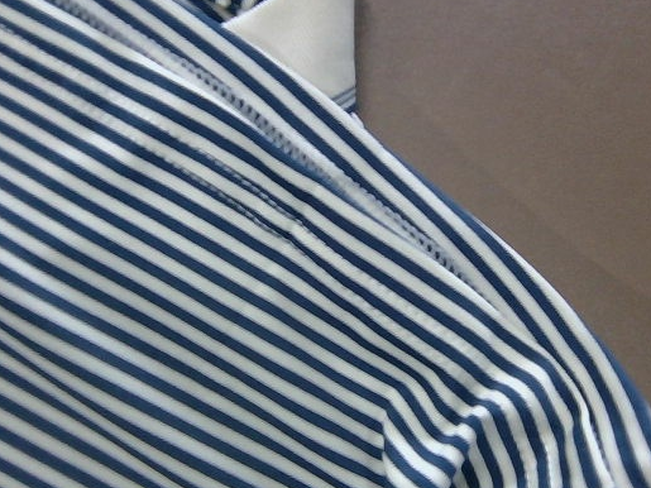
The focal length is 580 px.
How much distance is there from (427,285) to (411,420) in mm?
37

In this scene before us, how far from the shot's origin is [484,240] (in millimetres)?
162

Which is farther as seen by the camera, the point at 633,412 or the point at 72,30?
the point at 72,30

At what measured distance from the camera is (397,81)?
0.562 feet

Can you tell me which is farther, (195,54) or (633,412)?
(195,54)

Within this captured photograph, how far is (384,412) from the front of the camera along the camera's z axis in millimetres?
160

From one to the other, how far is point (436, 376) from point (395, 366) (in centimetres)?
1.2

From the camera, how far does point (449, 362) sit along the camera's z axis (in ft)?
0.513

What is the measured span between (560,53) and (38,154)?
0.504 ft

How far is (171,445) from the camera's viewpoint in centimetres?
15.7

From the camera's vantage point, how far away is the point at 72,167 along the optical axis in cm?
16.6

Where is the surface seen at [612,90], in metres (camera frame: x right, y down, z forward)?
(0.086, -0.046, 0.172)

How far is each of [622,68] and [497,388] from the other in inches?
4.08

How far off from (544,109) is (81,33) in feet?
0.443

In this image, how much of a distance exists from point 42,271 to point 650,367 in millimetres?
171

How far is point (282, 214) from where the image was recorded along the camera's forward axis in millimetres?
165

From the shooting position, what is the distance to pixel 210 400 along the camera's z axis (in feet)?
0.527

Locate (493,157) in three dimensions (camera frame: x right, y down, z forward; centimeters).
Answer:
(4.9, -2.5, 16.9)

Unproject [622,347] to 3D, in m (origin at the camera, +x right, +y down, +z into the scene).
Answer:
(0.085, 0.029, 0.162)

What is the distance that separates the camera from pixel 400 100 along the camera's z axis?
17.0cm
